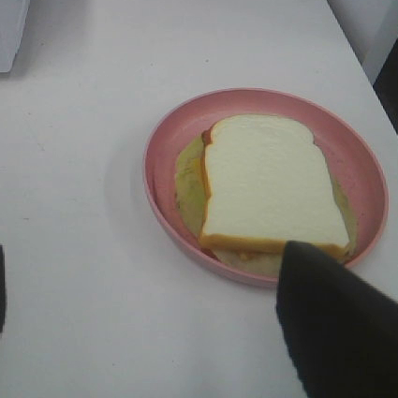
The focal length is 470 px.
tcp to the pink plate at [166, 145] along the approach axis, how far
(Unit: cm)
32cm from the fingertips.
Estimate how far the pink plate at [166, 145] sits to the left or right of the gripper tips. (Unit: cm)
About 3cm right, I think.
